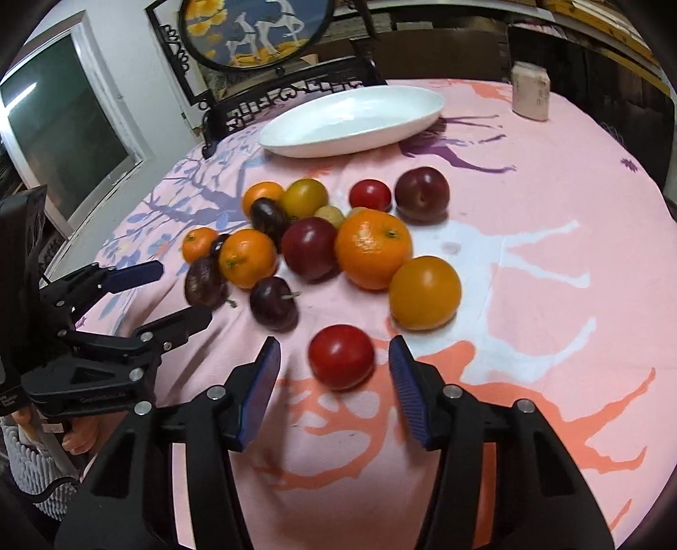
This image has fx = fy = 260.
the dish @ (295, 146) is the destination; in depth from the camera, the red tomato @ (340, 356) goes farther
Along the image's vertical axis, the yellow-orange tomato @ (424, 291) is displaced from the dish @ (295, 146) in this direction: down.
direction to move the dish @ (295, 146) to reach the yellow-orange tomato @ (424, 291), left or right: right
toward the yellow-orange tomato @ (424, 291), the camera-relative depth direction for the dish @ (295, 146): closer
